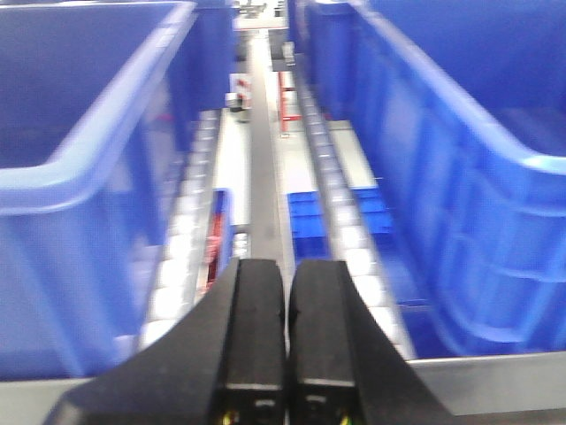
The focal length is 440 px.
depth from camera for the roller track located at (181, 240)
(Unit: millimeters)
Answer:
~427 mm
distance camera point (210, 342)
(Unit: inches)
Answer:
~3.1 in
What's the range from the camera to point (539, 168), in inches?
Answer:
~8.4 in
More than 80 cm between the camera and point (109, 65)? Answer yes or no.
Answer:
no
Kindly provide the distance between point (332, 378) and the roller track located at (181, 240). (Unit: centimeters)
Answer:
~36.7 cm
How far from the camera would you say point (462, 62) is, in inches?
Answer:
~25.3 in
